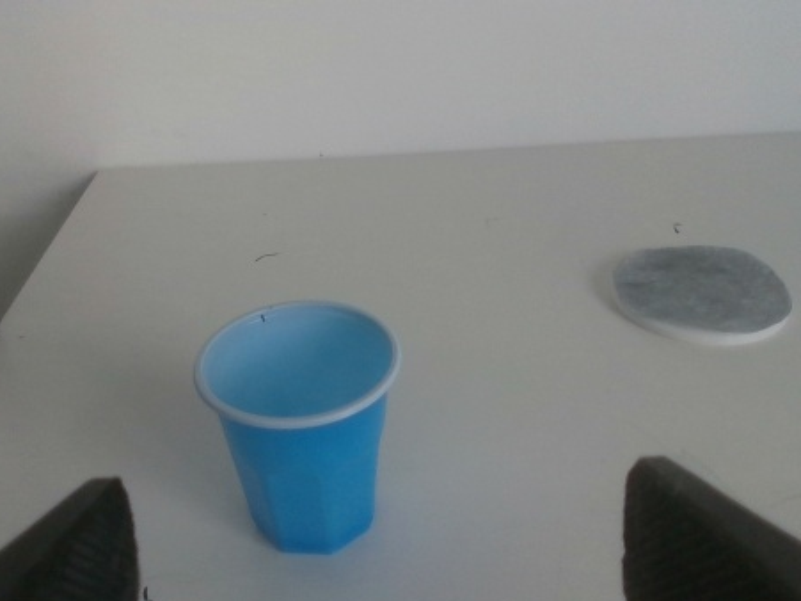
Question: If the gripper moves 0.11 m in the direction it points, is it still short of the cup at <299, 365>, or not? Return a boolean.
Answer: True

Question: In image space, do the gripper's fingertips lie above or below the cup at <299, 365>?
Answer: Below

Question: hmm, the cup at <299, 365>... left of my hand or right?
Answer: left

